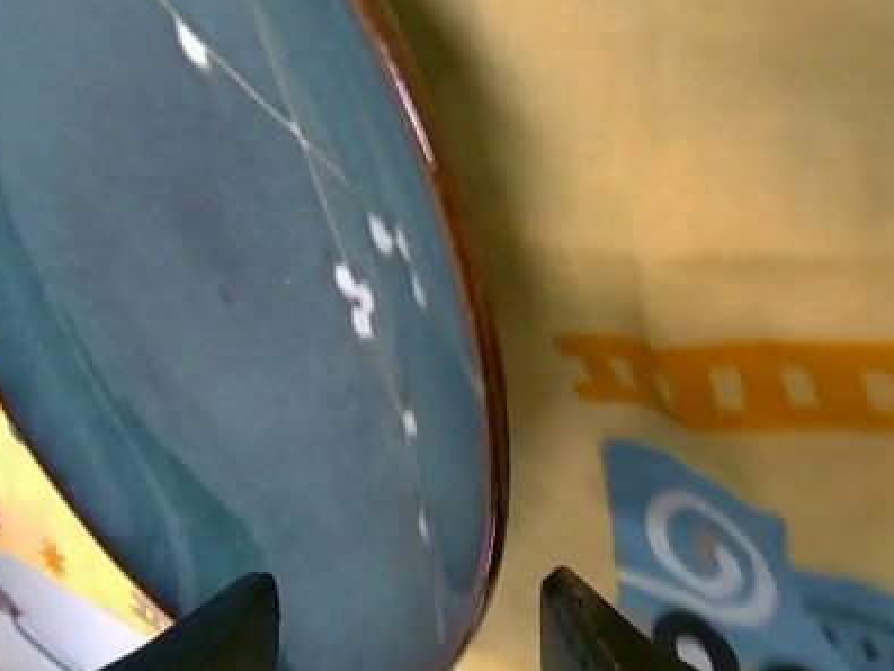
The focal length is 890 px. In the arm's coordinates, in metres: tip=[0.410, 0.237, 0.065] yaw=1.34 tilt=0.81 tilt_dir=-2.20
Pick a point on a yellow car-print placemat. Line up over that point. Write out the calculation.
Yellow car-print placemat: at (796, 149)
Where the gripper would land: (457, 551)
Error right in the image ≈ 0.038 m
Error up in the image ≈ 0.072 m
Image right, in the arm's axes = (cos(yaw), sin(yaw)) = (cos(1.34), sin(1.34)) = (0.229, 0.973)
Image up, in the arm's axes = (-sin(yaw), cos(yaw)) = (-0.973, 0.229)
Move = error right * image right + error up * image up = 0.038 * (0.229, 0.973) + 0.072 * (-0.973, 0.229) = (-0.061, 0.053) m
New position = tip + move = (0.410, 0.237) + (-0.061, 0.053) = (0.349, 0.290) m
Length of the move = sqrt((-0.061)^2 + 0.053^2) = 0.081 m
Already lined up (within 0.02 m)? 0.081 >= 0.02, so no
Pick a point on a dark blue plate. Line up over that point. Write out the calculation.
Dark blue plate: at (167, 262)
Where the gripper would land: (457, 551)
Error right in the image ≈ -0.102 m
Error up in the image ≈ 0.025 m
Image right, in the arm's axes = (cos(yaw), sin(yaw)) = (cos(1.34), sin(1.34)) = (0.229, 0.973)
Image up, in the arm's axes = (-sin(yaw), cos(yaw)) = (-0.973, 0.229)
Move = error right * image right + error up * image up = -0.102 * (0.229, 0.973) + 0.025 * (-0.973, 0.229) = (-0.048, -0.094) m
New position = tip + move = (0.410, 0.237) + (-0.048, -0.094) = (0.362, 0.143) m
Length of the move = sqrt((-0.048)^2 + (-0.094)^2) = 0.106 m
Already lined up (within 0.02 m)? 0.106 >= 0.02, so no
